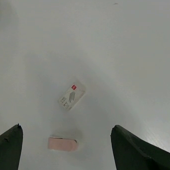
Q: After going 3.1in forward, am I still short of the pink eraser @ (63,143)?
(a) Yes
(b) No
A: a
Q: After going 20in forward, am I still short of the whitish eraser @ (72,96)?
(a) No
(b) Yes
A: a
